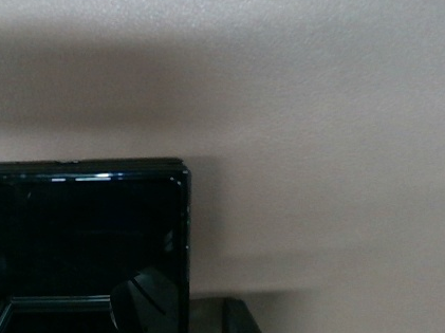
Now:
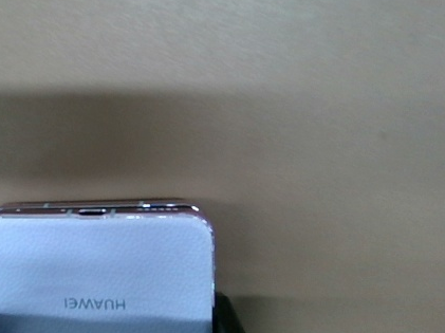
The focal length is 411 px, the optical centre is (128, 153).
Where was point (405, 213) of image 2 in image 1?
out of view
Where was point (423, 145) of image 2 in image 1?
out of view
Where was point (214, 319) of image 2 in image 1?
on the gripper
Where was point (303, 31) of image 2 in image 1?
out of view
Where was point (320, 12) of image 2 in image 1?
out of view
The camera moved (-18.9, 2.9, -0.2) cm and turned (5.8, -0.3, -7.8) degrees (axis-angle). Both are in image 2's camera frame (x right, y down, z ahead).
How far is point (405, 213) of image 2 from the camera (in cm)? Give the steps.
Same point in image 1: out of view, so can't triangulate
Depth by eye ≈ 13.3 cm
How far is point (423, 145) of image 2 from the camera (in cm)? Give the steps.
Same point in image 1: out of view, so can't triangulate
Depth by eye ≈ 12.8 cm
